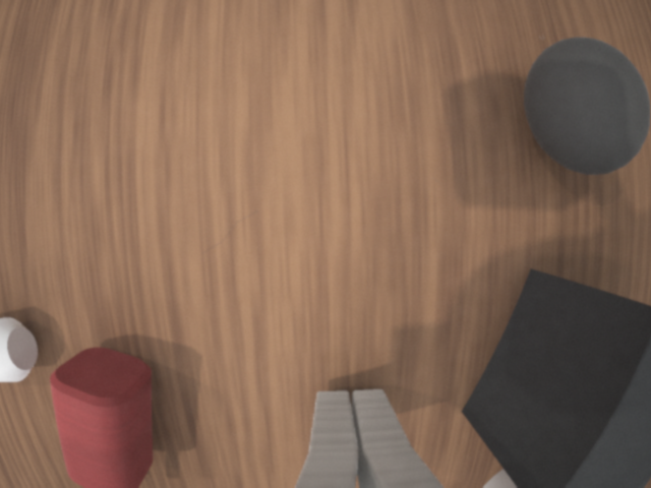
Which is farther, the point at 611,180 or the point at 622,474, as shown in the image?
the point at 611,180

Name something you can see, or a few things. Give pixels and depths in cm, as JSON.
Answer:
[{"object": "plug", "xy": [104, 418], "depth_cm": 6.6}, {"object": "ball", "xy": [587, 106], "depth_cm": 6.0}, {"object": "cube", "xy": [586, 387], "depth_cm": 5.9}]

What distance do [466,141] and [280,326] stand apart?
0.076m

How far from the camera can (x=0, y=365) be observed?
0.229 feet

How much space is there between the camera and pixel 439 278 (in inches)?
3.79

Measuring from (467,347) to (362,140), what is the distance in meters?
0.070

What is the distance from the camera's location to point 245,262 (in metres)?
0.092

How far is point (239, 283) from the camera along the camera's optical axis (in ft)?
0.304

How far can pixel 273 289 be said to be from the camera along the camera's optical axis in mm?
94

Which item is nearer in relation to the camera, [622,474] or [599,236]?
[622,474]

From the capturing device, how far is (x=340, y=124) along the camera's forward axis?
9.0 cm

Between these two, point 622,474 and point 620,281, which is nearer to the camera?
point 622,474

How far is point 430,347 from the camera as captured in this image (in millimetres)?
98

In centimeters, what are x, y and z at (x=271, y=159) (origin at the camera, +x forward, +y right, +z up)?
(9.0, -1.4, 2.3)

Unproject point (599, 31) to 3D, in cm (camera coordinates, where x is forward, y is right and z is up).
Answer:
(9.1, 11.5, 8.7)

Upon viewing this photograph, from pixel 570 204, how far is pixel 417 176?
58 mm

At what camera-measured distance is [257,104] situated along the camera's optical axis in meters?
0.088
